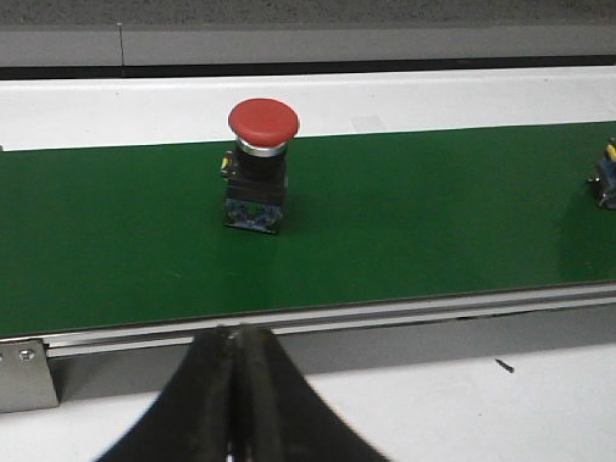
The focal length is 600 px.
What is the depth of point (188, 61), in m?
0.611
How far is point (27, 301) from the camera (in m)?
0.323
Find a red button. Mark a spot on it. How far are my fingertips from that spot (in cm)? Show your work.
Where the fingertips would meet: at (230, 405), depth ≈ 11.6 cm
Red button: at (265, 122), depth ≈ 32.5 cm
Ahead = object depth - fingertip depth = 32.5 - 11.6 = 20.9 cm
Right of the fingertips ≈ 1.8 cm
Down from the fingertips ≈ -9.4 cm
Straight-line distance = √(ahead² + right² + down²) = √(20.9² + 1.8² + (-9.4)²) = 23.0 cm
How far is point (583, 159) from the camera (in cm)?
44.5
